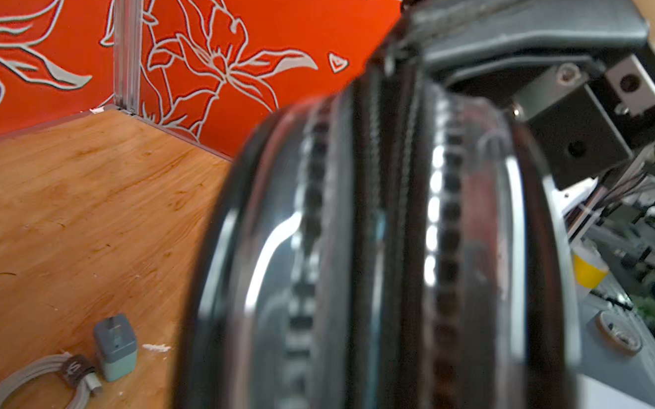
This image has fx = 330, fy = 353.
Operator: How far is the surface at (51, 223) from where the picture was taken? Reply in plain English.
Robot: The camera is 507 millimeters from the surface at (51, 223).
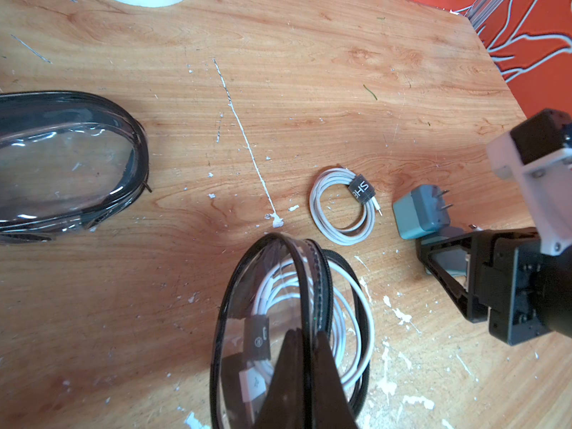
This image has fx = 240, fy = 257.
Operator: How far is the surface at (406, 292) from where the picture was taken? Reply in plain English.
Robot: The camera is 221 millimeters from the surface at (406, 292).
